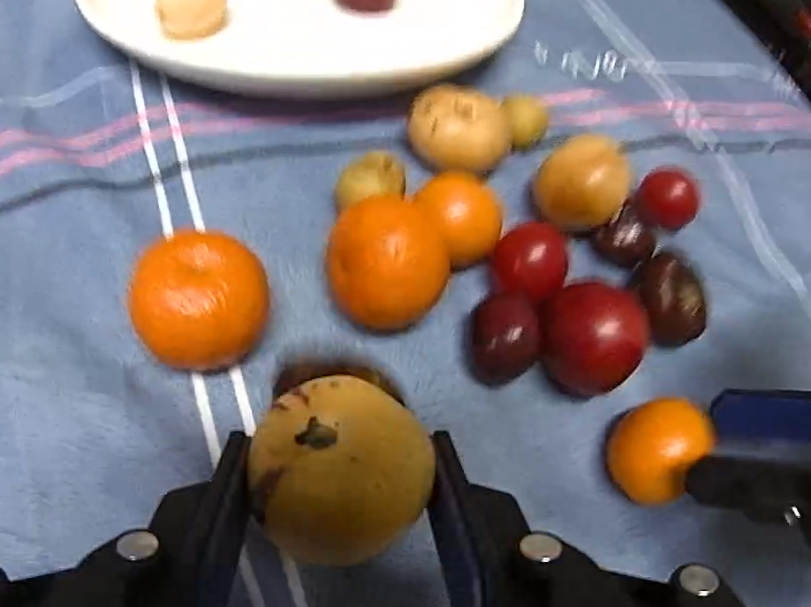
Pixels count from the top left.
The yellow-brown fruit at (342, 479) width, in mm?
39
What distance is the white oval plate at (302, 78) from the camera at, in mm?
203
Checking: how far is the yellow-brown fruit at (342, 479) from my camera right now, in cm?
9.8
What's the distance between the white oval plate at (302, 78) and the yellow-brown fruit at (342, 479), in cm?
16.2
